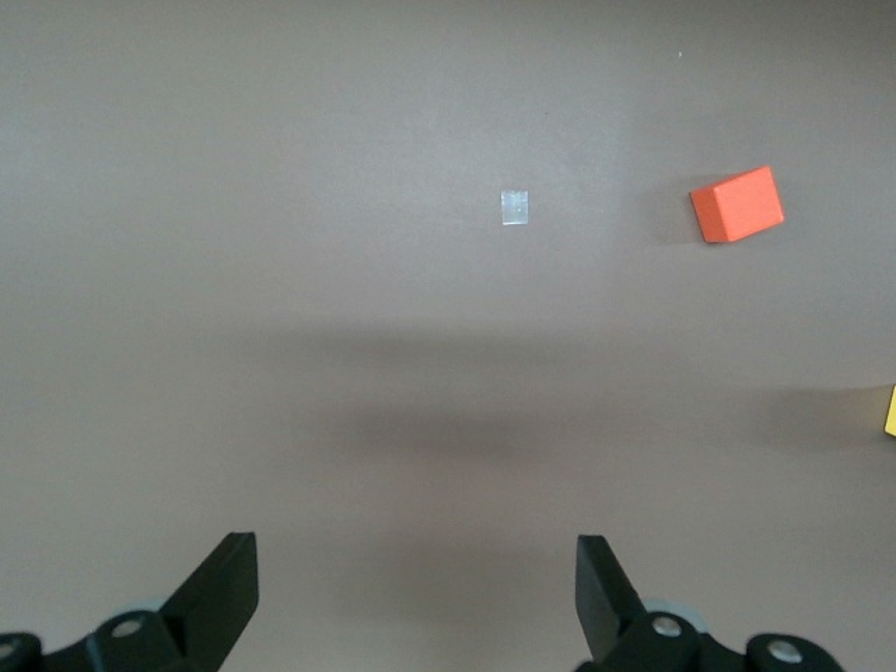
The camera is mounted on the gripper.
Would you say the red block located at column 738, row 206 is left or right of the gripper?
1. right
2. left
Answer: 1.
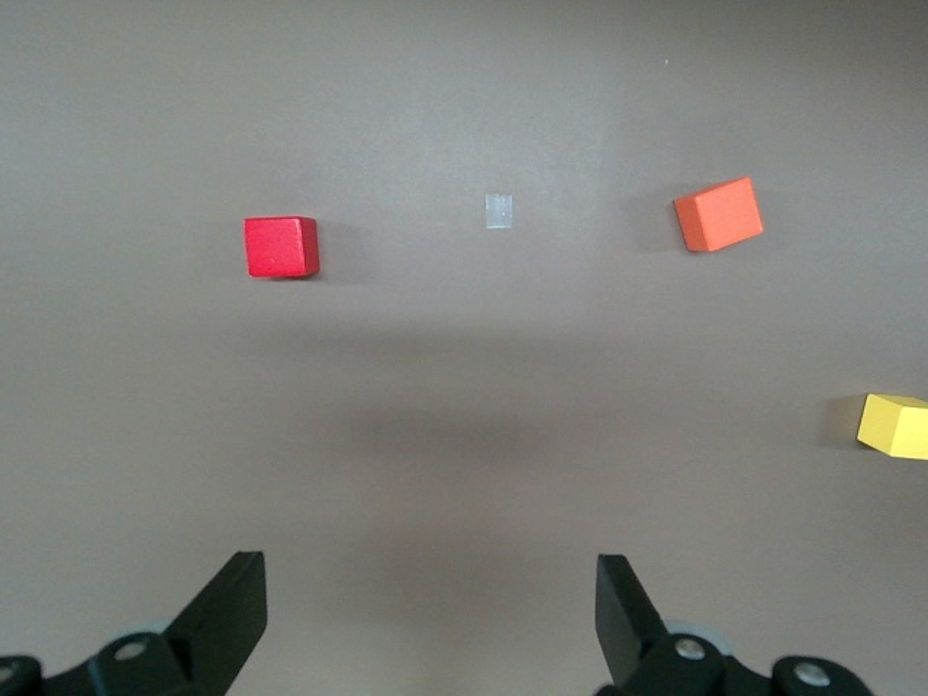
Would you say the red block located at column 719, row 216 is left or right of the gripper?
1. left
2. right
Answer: 2.
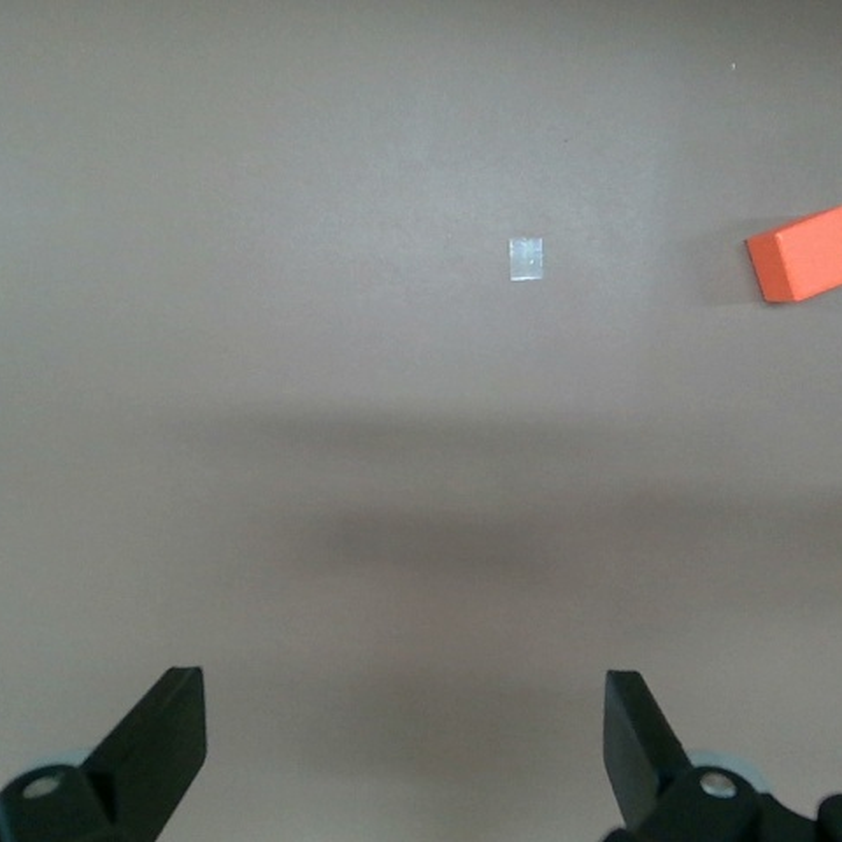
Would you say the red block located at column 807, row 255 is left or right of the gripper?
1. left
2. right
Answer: 2.
